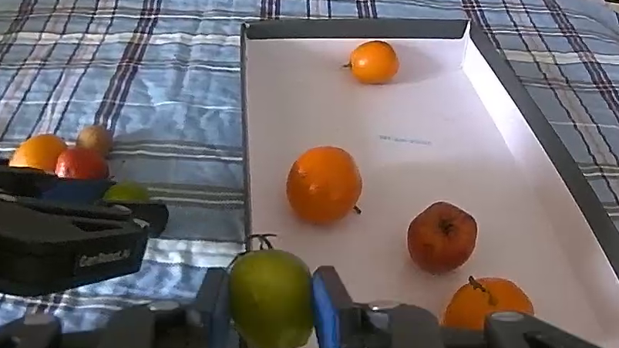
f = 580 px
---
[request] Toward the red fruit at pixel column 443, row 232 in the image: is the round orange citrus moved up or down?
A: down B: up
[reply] A
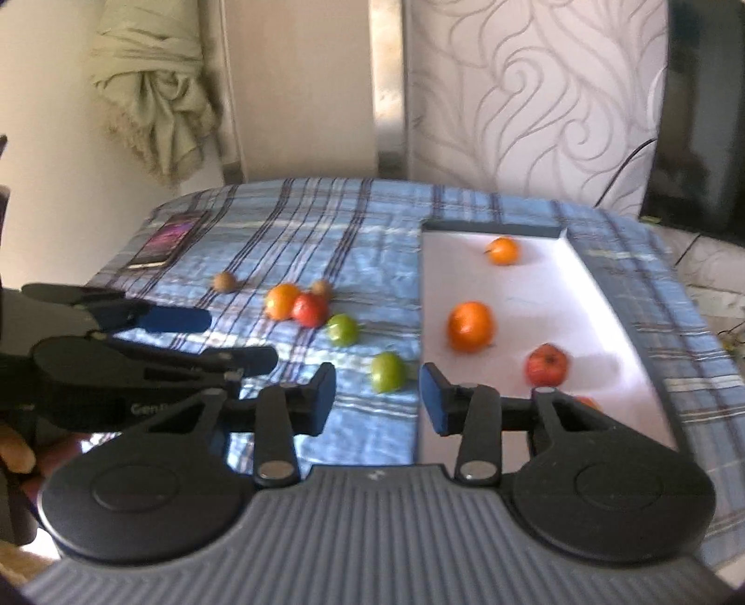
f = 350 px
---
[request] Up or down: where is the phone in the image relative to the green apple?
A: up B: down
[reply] A
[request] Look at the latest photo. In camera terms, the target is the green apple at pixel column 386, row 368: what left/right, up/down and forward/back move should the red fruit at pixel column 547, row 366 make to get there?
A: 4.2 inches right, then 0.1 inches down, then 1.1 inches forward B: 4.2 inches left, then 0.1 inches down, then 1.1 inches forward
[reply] B
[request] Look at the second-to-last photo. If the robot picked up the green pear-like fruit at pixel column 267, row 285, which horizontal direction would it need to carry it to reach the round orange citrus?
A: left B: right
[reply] A
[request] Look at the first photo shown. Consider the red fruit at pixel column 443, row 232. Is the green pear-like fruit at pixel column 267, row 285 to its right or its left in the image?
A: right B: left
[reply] B
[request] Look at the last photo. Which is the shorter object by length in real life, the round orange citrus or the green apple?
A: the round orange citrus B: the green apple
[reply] B
